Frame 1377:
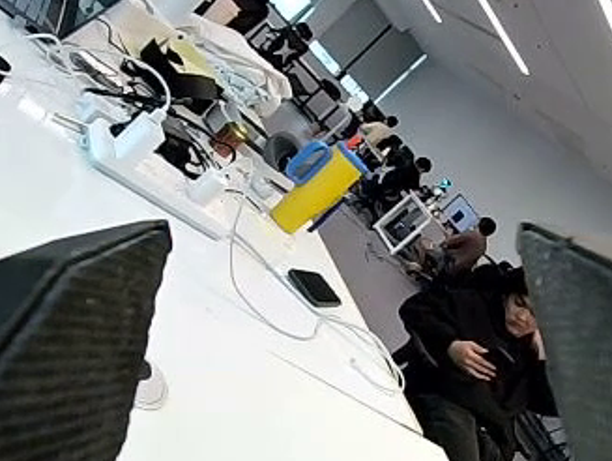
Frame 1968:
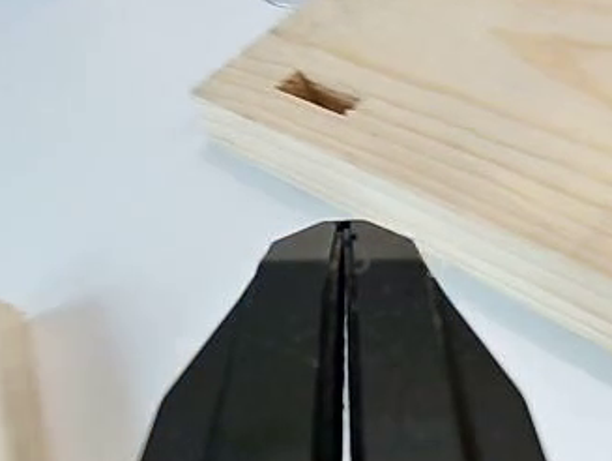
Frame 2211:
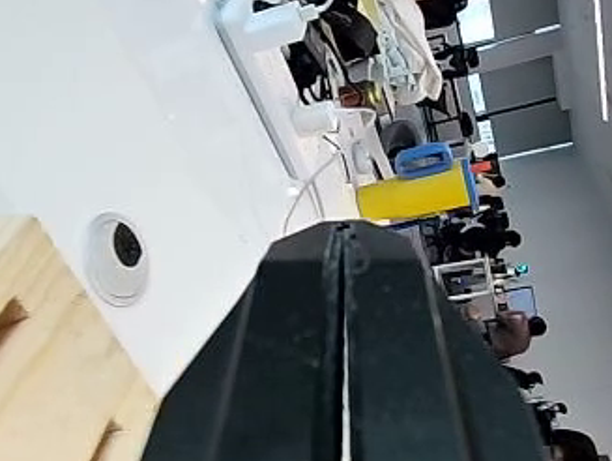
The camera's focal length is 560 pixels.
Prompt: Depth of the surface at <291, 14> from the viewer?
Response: Approximately 0.572 meters

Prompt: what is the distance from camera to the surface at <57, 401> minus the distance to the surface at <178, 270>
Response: Approximately -0.169 meters

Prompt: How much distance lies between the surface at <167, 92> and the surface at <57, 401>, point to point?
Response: Approximately 0.275 meters

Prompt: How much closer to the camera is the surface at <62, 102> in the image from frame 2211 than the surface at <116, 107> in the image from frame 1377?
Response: 0.496 meters

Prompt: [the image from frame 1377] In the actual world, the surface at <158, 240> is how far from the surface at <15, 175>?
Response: Approximately 0.520 meters

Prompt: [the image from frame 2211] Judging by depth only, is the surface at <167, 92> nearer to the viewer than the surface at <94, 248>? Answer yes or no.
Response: No

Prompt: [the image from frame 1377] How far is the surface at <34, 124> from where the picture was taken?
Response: Approximately 0.653 meters

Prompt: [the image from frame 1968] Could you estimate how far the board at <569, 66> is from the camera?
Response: Approximately 0.176 meters

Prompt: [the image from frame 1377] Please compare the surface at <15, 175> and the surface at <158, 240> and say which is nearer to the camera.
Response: The surface at <158, 240>

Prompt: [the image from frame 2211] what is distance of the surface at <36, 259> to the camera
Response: Approximately 0.256 meters

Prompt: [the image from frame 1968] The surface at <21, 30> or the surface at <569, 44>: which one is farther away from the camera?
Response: The surface at <21, 30>

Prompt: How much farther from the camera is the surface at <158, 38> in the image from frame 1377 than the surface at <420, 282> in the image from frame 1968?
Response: 1.270 meters

